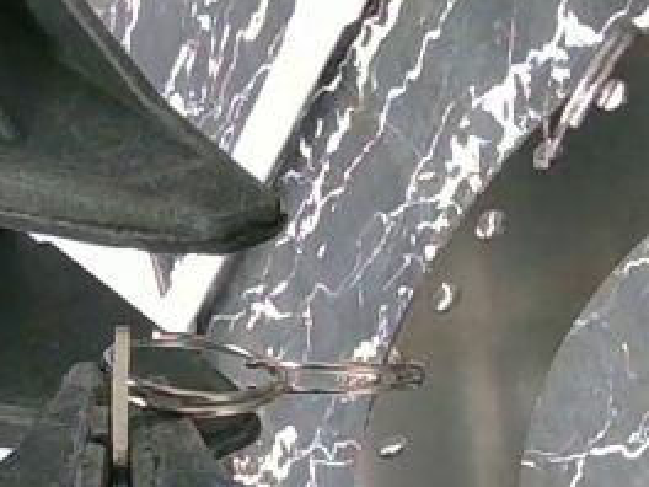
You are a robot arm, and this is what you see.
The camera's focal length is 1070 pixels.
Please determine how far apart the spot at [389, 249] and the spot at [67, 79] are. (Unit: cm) About 39.3cm, straight-line.
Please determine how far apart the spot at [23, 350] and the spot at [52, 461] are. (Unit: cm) About 6.5cm, straight-line.
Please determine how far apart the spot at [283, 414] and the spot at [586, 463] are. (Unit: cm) About 26.4cm, straight-line.
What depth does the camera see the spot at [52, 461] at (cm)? 10.1cm, roughly.
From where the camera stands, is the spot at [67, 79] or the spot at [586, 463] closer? The closer one is the spot at [67, 79].
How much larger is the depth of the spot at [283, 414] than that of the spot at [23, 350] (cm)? The spot at [283, 414] is 49.2cm farther back.
